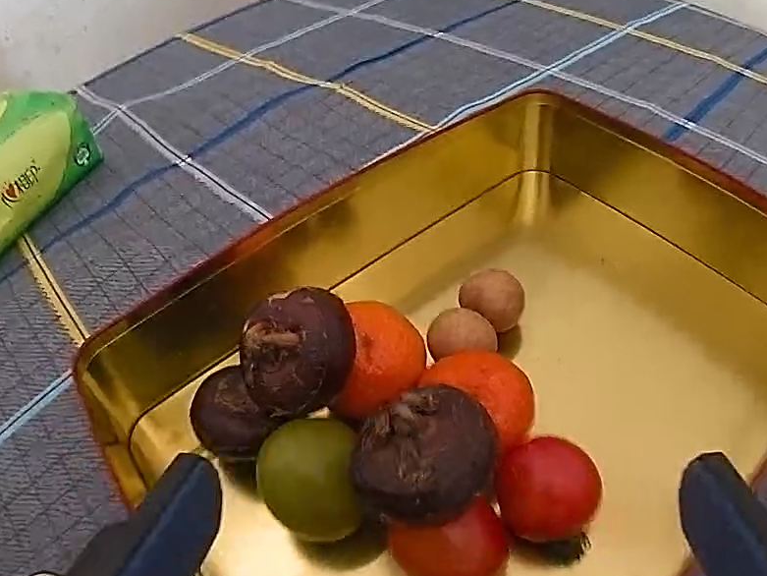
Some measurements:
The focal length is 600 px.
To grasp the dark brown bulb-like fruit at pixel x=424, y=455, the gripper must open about 3.9 cm.
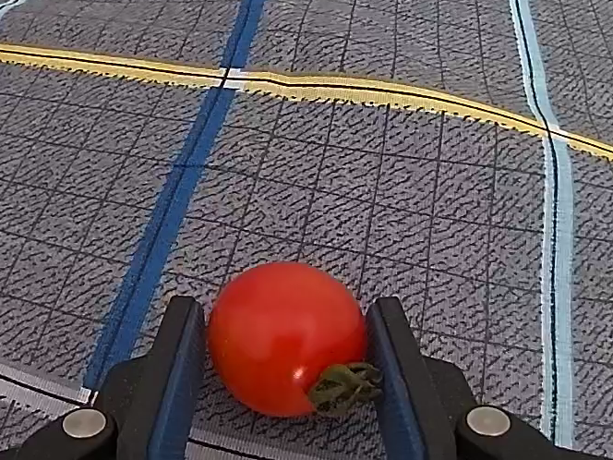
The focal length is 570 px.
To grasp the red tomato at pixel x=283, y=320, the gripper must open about 2.9 cm.
